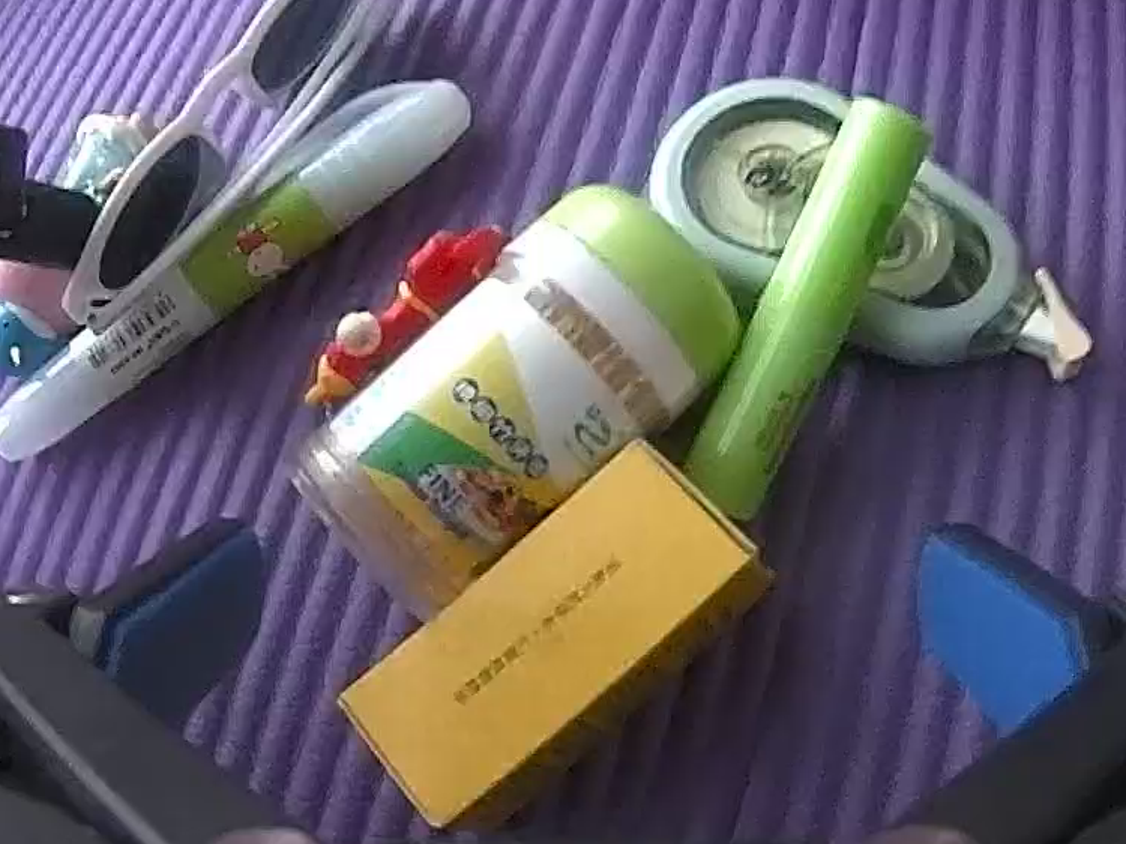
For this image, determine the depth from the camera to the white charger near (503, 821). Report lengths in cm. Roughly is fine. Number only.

not visible

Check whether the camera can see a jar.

yes

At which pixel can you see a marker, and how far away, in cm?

(230, 287), 25 centimetres

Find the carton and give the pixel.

(548, 645)

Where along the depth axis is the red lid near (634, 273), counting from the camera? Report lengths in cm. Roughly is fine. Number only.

red lid not visible

